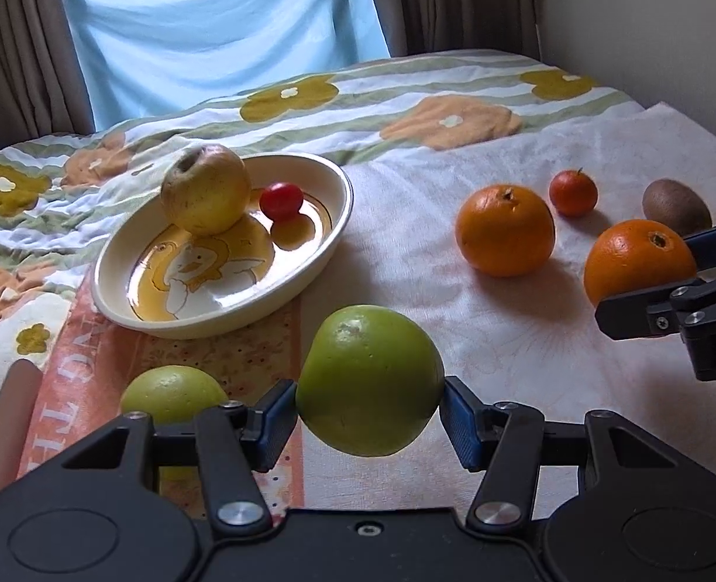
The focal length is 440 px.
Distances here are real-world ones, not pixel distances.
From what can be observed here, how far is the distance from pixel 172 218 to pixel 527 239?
0.813ft

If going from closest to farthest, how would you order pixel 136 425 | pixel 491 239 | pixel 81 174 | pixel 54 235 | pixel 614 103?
1. pixel 136 425
2. pixel 491 239
3. pixel 614 103
4. pixel 54 235
5. pixel 81 174

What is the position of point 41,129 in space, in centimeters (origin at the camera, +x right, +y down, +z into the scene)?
(-115.3, -58.2, 118.9)

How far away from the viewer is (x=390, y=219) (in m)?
0.314

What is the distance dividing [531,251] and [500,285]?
0.095 feet

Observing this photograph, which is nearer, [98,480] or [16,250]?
[98,480]

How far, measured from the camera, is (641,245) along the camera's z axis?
0.154 metres

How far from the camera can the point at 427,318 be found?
244 mm

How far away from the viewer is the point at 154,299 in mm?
287

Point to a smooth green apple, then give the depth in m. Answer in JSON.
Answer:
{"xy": [370, 380], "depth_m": 0.123}

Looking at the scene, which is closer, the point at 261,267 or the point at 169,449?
the point at 169,449

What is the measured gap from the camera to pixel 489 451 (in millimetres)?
101

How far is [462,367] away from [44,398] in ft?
0.859

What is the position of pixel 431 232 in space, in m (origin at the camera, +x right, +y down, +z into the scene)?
(0.051, -0.040, 0.297)

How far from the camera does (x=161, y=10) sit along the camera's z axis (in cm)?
119.1

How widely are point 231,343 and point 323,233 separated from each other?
0.332 feet

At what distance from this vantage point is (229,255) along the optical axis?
1.018 ft

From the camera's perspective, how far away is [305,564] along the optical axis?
0.172ft
